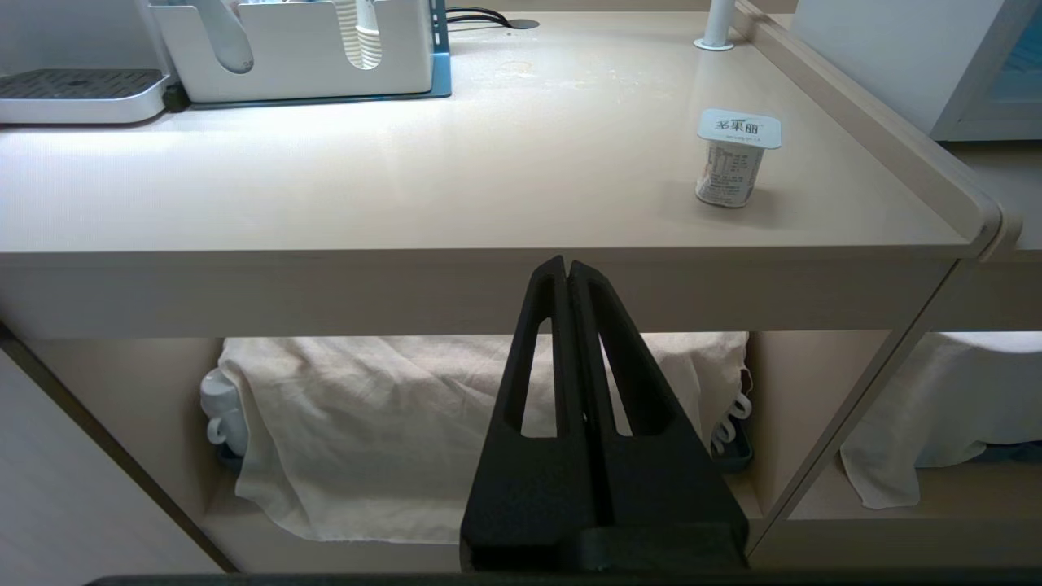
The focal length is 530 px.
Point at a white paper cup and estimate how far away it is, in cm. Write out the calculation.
Position in the image: (725, 184)
Edge pixels: (719, 205), (737, 144)
Size in pixels = sqrt((737 - 719)**2 + (205 - 144)**2) = 64 px
Real size ~ 5.2 cm
Depth = focal length * real size / size in pixels = 530 * 5.2 / 64 = 43.1 cm
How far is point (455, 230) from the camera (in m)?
0.420
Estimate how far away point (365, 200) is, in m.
0.454
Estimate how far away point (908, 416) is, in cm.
73.8
